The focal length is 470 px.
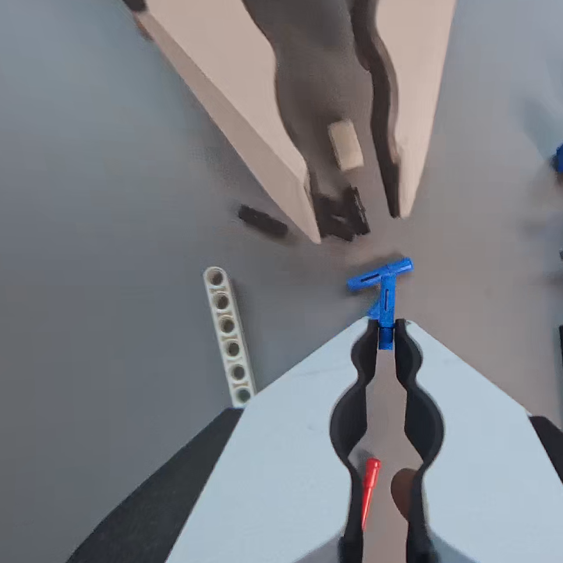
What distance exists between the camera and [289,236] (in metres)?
0.174

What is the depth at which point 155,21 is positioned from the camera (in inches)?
4.48

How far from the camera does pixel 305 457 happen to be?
0.081 metres

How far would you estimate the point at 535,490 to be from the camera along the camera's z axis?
0.065 metres

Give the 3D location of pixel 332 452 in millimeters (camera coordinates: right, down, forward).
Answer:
(10, 31, 81)

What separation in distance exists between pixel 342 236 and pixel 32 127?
0.106 m

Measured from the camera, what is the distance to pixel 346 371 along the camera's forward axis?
105 millimetres

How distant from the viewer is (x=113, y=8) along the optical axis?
0.627 ft

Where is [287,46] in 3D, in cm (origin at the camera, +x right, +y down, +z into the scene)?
(0.6, -7.8, 18.3)

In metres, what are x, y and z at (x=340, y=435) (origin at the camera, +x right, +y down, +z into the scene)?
(0.013, 0.032, 0.092)

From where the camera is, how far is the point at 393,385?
0.162 metres

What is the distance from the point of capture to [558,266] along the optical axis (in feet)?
0.527

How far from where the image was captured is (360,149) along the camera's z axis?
168mm
